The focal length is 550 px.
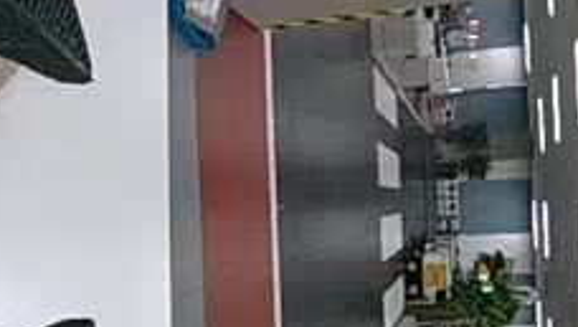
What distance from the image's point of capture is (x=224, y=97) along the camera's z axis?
8.647 feet

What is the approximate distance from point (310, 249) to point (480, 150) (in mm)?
10081

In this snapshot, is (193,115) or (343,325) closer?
(193,115)

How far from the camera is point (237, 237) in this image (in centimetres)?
265.8

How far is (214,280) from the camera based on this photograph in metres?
2.39

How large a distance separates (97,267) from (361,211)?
5.25 meters

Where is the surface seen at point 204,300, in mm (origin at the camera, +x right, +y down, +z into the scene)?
(-357, 576, 2290)

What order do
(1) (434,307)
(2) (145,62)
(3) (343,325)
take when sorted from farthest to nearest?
1. (1) (434,307)
2. (3) (343,325)
3. (2) (145,62)

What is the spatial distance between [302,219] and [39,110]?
3363 millimetres

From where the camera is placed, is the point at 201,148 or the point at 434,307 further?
the point at 434,307

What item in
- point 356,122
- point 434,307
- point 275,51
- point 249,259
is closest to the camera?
point 249,259

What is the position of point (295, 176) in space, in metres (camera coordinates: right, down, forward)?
(0.041, 0.086, 3.612)

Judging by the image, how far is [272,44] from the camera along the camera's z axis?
3330 millimetres

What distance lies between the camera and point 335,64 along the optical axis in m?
4.94

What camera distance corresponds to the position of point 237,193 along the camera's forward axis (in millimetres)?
2692

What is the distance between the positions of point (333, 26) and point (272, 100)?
186.9 cm

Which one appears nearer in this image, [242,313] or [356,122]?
[242,313]

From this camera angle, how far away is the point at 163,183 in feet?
1.78

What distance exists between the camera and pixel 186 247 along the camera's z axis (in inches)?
85.78

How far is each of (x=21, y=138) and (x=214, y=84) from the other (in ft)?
7.13

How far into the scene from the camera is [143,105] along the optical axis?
1.704ft

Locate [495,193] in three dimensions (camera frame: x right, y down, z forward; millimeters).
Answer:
(4902, 727, 12920)

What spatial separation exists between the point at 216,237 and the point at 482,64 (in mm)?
11314
